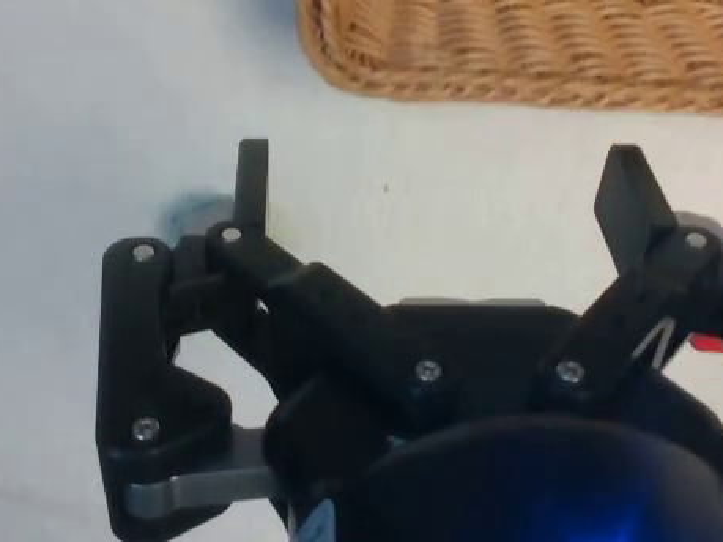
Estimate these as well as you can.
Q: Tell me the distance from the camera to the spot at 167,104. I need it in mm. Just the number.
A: 463
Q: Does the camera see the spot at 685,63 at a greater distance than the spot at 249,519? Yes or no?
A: No
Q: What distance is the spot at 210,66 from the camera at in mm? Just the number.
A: 453
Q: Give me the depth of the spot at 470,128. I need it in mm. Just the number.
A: 481
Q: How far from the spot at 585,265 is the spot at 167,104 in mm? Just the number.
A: 244
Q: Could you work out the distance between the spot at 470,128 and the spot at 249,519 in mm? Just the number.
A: 331
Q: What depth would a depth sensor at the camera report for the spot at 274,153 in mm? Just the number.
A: 483
